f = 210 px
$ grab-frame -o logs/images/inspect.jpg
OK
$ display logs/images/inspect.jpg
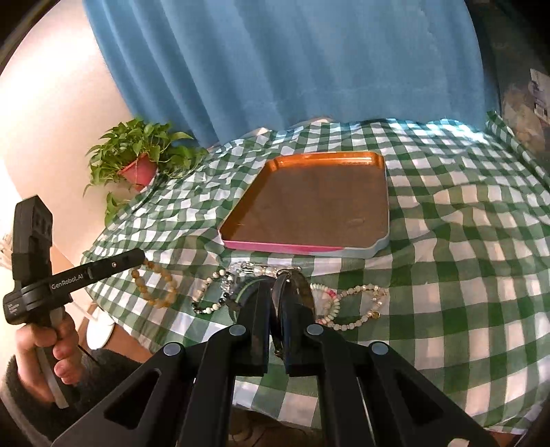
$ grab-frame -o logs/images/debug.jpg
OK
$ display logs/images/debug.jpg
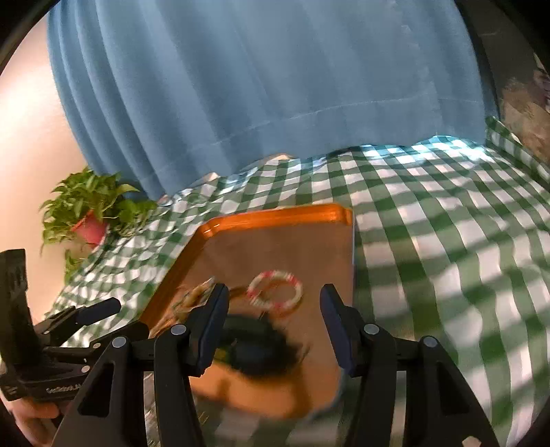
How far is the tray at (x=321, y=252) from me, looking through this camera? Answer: I'd estimate 9.4 inches.
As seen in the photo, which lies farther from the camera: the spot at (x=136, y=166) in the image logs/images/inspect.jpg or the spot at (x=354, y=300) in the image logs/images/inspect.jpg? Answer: The more distant is the spot at (x=136, y=166) in the image logs/images/inspect.jpg.
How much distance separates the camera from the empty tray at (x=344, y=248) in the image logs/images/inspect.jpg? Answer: 8.9 inches from the camera.
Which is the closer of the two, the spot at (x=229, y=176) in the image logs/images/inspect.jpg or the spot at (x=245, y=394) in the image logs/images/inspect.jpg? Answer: It's the spot at (x=245, y=394) in the image logs/images/inspect.jpg.
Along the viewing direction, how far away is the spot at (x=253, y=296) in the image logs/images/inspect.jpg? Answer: Roughly 4.1 inches from the viewpoint.
